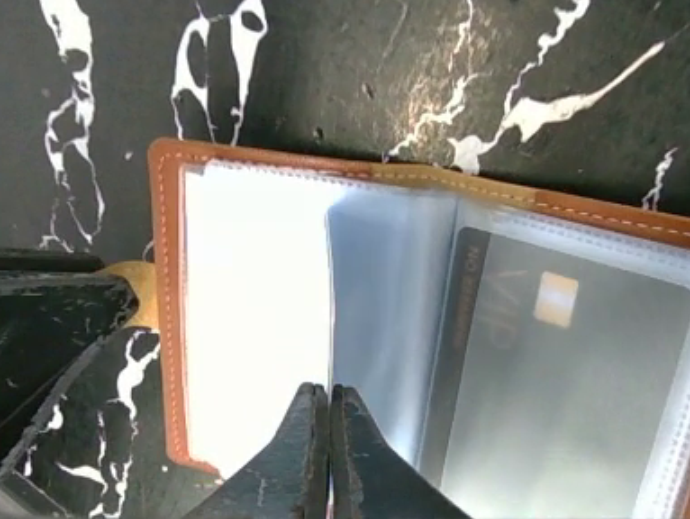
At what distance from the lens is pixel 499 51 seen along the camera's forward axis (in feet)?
0.534

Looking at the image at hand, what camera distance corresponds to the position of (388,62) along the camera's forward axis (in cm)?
17.4

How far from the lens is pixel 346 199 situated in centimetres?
17.1

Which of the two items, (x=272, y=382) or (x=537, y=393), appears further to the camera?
(x=272, y=382)

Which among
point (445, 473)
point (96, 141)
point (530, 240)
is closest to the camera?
point (530, 240)

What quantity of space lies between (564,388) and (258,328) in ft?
0.266

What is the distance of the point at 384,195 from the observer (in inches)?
6.65

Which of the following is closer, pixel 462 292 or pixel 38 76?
pixel 462 292

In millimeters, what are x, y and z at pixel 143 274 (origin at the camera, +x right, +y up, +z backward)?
(-61, -5, -214)

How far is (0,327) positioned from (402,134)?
108 millimetres

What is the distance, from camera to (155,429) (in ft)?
0.776

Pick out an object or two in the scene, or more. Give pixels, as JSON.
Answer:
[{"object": "clear sleeve", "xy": [379, 307]}]

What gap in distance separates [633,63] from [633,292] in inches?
1.90

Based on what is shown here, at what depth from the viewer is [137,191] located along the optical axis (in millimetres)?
215

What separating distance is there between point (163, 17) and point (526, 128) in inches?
4.08

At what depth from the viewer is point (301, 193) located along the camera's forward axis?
176 mm

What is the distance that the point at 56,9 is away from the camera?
8.32 inches

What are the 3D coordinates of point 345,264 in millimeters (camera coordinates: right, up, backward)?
(0, -1, -168)
